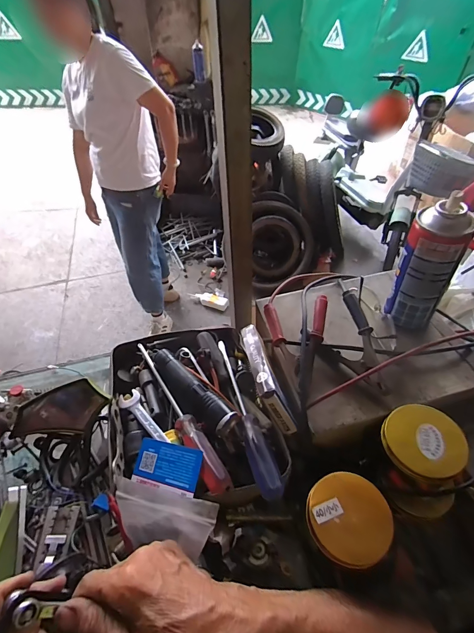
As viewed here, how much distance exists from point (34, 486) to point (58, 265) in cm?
237.6

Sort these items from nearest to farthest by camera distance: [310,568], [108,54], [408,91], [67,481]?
1. [310,568]
2. [67,481]
3. [108,54]
4. [408,91]

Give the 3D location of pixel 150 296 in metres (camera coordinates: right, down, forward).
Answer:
(-0.463, -0.102, 1.758)

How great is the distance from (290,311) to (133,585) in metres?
0.384

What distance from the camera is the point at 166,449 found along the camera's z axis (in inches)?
14.40

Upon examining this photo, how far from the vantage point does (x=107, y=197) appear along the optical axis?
5.194ft

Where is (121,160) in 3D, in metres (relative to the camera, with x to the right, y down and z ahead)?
(-0.487, -0.656, 1.425)

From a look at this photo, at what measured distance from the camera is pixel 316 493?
335 mm

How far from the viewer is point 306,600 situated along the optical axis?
27.8cm

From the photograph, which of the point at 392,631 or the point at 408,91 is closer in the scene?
the point at 392,631

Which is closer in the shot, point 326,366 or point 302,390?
point 302,390

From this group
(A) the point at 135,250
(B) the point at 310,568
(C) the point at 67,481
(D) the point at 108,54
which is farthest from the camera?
(A) the point at 135,250

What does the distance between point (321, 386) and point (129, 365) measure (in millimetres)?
271

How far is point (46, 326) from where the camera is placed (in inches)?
79.42

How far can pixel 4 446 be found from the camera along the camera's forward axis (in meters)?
0.434

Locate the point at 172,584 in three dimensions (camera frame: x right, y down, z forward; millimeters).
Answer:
(-50, 208, 243)

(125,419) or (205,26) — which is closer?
(125,419)

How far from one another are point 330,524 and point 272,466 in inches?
3.15

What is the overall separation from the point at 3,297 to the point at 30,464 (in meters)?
2.263

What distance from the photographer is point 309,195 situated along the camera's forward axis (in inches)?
89.80

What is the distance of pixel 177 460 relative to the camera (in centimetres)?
35.3

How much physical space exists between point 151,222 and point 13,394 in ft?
4.098

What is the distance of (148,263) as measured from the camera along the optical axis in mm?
1661
